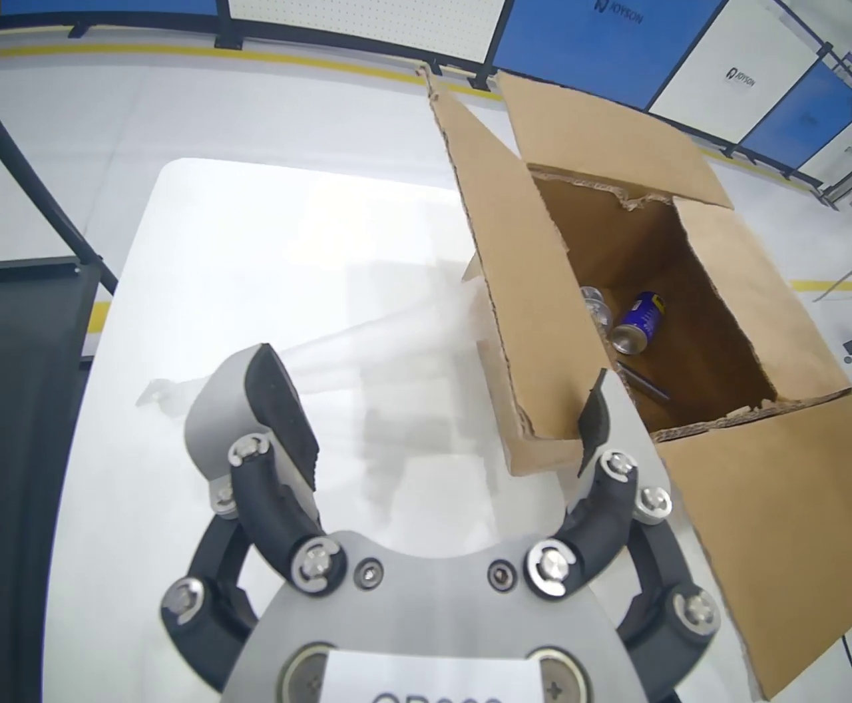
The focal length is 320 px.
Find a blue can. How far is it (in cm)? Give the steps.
Location: (640, 323)
Endpoints: (619, 352), (660, 296)
Size in the image = √((660 − 619)² + (352 − 296)²) = 69 px
Actual size ≈ 8.9 cm
Depth = focal length × actual size / size in the image = 320 × 8.9 / 69 = 41.3 cm
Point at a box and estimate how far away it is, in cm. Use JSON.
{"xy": [608, 198], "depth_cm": 30.8}
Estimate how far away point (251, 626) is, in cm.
6.3
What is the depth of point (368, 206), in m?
0.418
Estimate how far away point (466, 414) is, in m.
0.320
